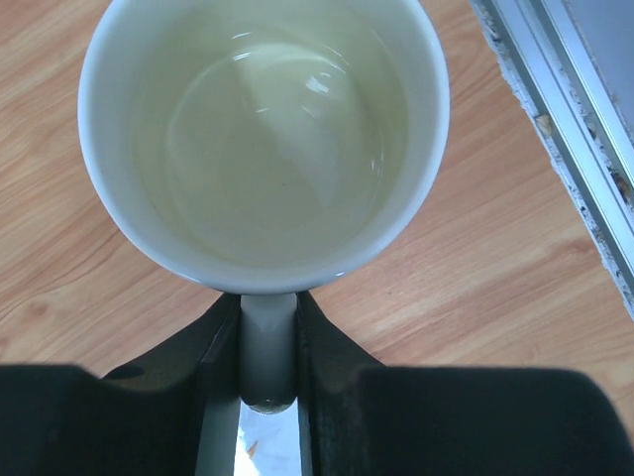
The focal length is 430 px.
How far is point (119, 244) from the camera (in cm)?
21.7
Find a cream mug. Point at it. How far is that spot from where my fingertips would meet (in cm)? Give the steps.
Where the fingertips would meet: pixel (269, 291), depth ≈ 14.9 cm
Cream mug: pixel (414, 144), depth ≈ 10.5 cm
Forward = object depth - fingertip depth = 10.5 - 14.9 = -4.4 cm
Right of the fingertips ≈ 3.7 cm
Down from the fingertips ≈ -4.2 cm
Total distance = sqrt(forward^2 + right^2 + down^2) = sqrt((-4.4)^2 + 3.7^2 + (-4.2)^2) = 7.1 cm
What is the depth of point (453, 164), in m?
0.205
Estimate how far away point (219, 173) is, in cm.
13.6
